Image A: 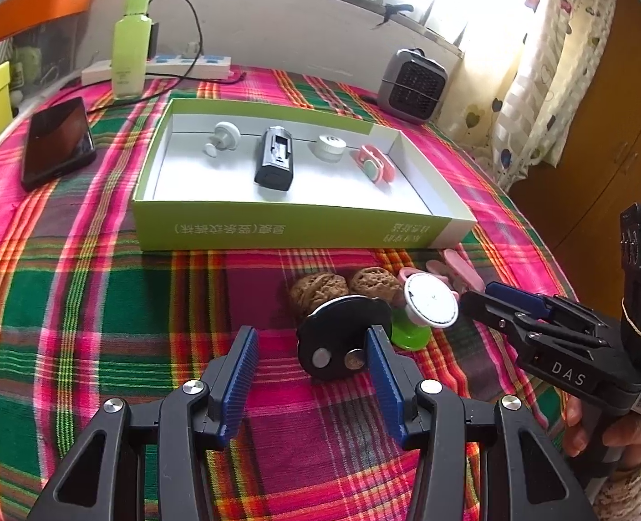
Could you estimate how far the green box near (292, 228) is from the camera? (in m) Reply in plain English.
Approximately 0.154 m.
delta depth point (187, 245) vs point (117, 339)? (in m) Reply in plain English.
About 0.039 m.
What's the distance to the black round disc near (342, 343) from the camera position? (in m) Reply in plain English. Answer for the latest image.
Roughly 0.117 m.
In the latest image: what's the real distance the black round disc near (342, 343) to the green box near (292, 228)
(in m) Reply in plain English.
Straight line: 0.070 m.
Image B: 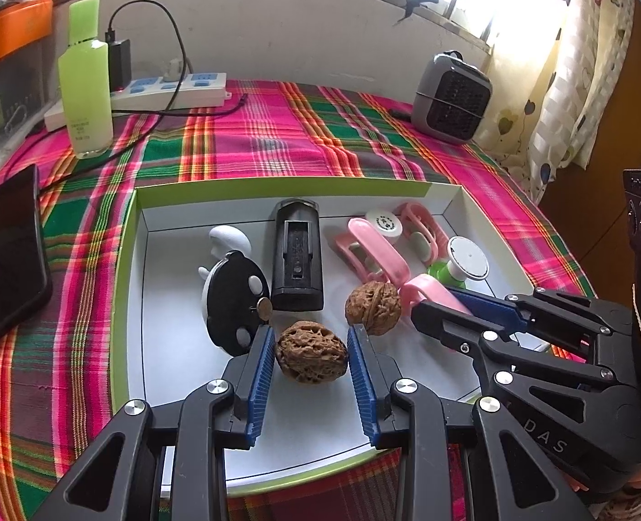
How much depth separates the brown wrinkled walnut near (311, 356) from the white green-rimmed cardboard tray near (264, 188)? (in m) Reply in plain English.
By about 0.053 m.
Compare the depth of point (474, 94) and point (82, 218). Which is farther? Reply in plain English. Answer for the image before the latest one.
Point (474, 94) is farther.
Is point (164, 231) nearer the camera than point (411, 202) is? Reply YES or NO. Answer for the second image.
YES
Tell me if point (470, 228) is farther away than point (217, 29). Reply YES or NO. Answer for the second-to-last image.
NO
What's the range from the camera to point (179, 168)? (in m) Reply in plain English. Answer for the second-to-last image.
I'd say 0.185 m.
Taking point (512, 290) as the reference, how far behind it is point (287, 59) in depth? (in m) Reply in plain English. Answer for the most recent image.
I'd say 0.250 m.
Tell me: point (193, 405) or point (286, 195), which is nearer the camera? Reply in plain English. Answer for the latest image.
I'd say point (193, 405).
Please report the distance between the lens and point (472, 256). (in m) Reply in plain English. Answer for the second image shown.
Approximately 0.161 m.
